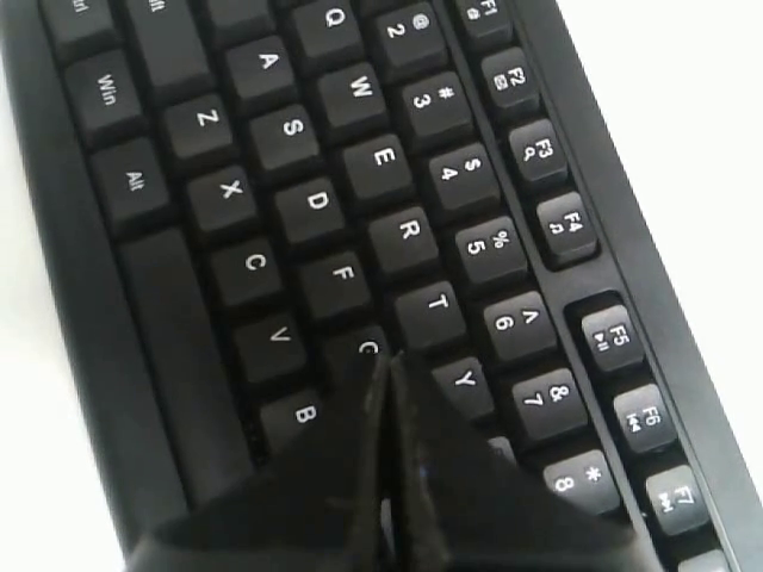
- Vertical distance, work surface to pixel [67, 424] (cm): 0.0
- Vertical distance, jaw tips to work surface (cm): 3.4
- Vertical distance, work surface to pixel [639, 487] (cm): 2.3
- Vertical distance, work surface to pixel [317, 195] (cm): 1.9
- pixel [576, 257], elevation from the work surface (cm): 1.9
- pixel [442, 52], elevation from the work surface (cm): 2.0
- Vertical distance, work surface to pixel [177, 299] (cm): 1.7
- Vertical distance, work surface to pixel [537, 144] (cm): 2.2
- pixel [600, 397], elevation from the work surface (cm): 2.2
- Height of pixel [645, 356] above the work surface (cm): 2.1
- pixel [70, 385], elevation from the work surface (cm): 0.0
